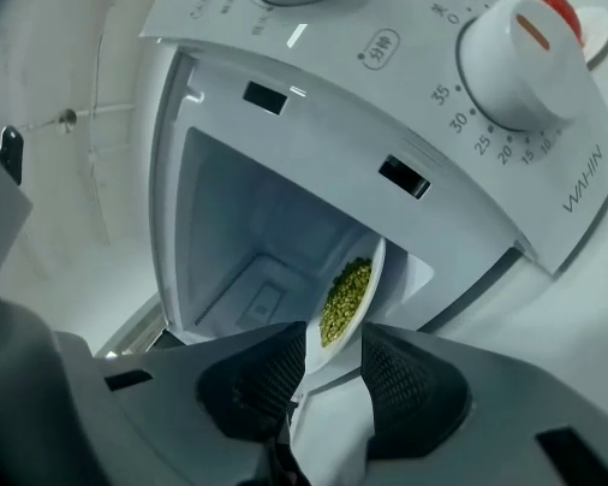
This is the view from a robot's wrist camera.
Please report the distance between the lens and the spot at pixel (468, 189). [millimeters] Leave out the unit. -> 63
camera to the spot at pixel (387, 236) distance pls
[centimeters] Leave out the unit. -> 9.0
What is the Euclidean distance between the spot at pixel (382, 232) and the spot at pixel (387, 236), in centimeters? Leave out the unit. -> 0.3
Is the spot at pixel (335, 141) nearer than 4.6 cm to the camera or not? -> Nope.
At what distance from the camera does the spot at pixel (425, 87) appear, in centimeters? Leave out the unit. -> 3.5
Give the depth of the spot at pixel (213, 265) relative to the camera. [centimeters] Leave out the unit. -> 25.7
